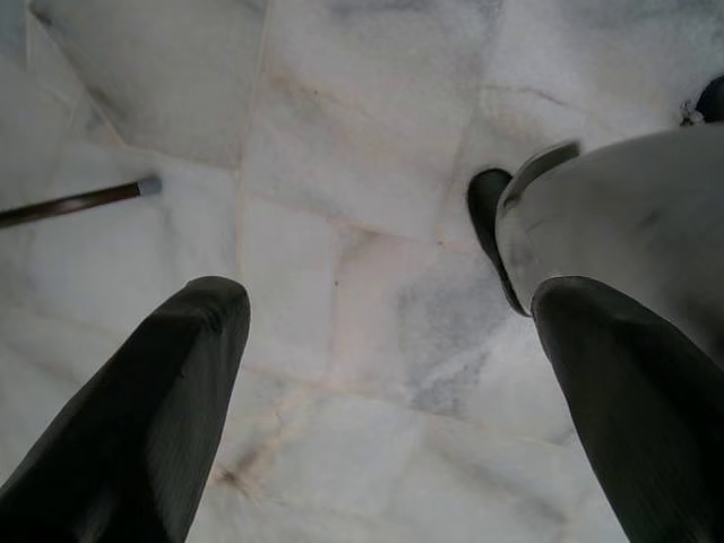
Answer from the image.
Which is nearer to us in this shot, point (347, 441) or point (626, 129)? point (626, 129)
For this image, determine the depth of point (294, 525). 777 mm
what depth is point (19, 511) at 51 mm
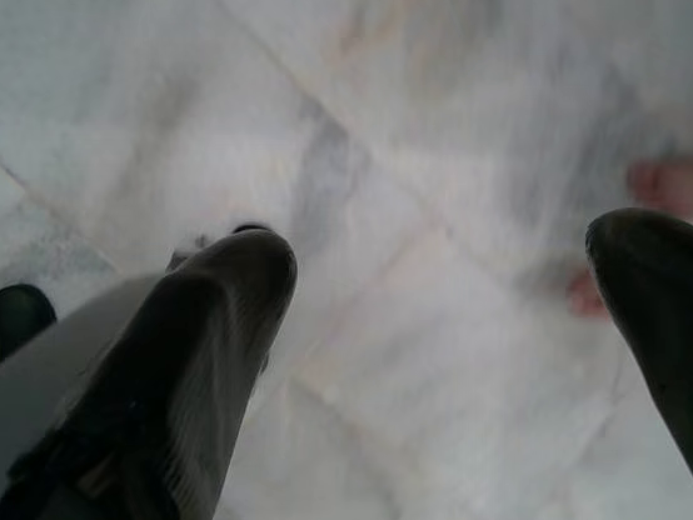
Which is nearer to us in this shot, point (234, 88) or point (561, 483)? point (234, 88)
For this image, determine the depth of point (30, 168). 593 mm
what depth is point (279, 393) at 653 mm
